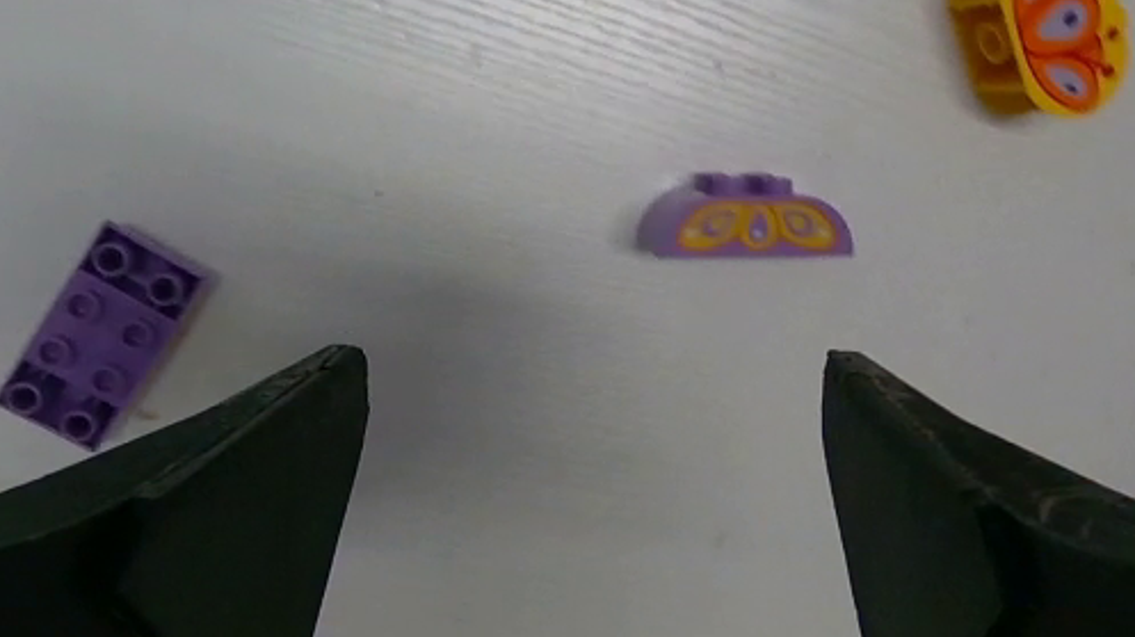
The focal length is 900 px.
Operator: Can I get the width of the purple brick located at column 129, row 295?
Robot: 3.1 cm
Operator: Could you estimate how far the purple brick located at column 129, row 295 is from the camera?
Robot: 25.5 cm
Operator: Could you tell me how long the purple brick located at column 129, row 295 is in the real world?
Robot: 6.2 cm
